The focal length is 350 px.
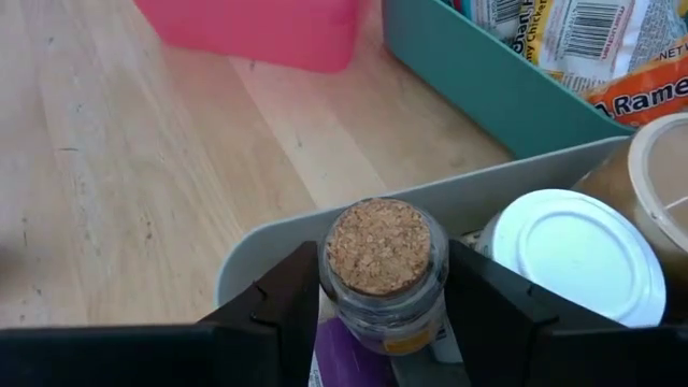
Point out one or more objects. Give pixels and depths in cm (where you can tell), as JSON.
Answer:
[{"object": "white-lidded jar", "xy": [569, 256]}, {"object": "cork-stoppered jar", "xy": [376, 270], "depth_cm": 8.8}]

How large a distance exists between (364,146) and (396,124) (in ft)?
0.096

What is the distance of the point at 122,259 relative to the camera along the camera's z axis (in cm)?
19.6

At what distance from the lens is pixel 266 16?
24.8cm

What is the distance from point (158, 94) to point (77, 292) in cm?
14.3

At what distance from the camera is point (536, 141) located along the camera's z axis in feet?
0.696

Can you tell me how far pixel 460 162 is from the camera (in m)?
0.229

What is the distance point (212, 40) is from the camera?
0.873 ft

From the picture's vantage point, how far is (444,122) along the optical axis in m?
0.244

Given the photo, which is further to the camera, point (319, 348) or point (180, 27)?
point (180, 27)

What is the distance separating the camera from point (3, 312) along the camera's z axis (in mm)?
182

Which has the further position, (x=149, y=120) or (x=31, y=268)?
(x=149, y=120)

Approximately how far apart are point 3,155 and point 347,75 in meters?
0.238

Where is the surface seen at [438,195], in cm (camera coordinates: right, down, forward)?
(4.0, 0.0, 15.1)

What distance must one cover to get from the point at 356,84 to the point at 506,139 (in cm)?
11.3

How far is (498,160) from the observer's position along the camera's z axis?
230 mm

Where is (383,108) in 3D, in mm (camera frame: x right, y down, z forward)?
(27, -62, 249)

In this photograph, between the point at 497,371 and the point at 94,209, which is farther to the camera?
the point at 94,209
